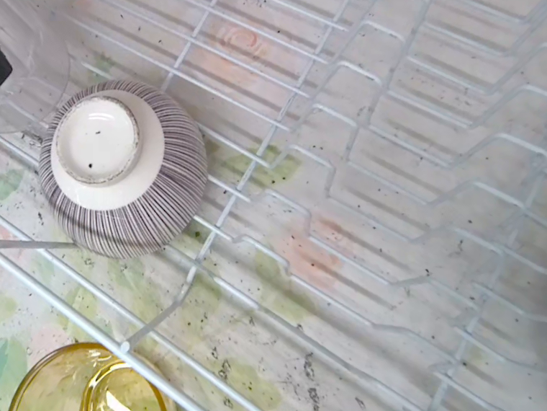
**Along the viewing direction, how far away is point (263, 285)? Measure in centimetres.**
Maybe 32.8 cm.

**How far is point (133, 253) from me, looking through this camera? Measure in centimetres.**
It's 29.5 cm away.

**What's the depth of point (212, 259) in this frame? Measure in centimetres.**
32.9 cm from the camera.

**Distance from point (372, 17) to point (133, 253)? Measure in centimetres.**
approx 23.2 cm

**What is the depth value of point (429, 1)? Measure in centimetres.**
36.7 cm.

